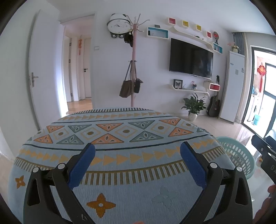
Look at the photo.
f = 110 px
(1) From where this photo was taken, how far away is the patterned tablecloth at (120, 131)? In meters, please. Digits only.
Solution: 0.290
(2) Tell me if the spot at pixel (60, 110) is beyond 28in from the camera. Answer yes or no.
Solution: Yes.
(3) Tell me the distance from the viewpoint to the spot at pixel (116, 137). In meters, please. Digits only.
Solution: 0.264
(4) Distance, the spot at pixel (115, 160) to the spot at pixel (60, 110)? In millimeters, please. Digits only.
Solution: 2196
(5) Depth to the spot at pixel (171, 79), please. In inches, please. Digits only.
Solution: 70.5
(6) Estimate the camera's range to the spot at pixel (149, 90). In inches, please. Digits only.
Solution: 71.5
